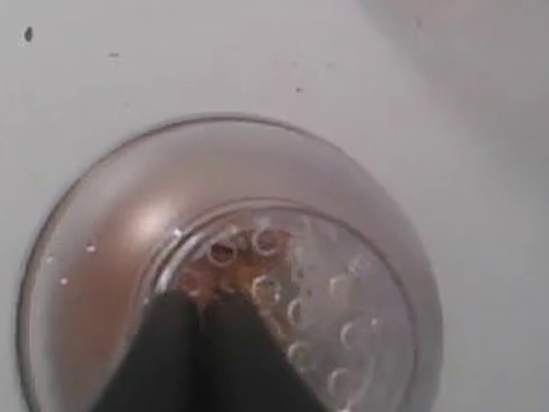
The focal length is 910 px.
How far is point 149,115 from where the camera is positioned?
1.095ft

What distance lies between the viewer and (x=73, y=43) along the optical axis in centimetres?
33.0

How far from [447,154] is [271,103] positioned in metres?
0.070

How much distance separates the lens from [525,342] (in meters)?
0.358

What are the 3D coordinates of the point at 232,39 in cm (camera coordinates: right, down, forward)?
(-1.6, -6.3, 34.3)

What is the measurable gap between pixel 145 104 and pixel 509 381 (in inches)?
6.64

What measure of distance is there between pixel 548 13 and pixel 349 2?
8.0 cm

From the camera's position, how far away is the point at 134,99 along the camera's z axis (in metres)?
0.333

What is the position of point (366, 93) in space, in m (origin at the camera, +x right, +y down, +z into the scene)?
(0.035, -0.043, 0.353)

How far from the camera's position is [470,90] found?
36.2 cm

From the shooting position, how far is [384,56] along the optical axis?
0.356 meters

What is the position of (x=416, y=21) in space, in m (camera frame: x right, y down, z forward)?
(0.055, -0.072, 0.360)

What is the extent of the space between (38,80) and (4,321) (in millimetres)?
87

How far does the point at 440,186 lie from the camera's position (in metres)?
0.356

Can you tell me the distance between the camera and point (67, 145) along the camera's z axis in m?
0.326

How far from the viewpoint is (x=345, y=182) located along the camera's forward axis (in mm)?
345

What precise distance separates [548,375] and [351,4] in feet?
0.515
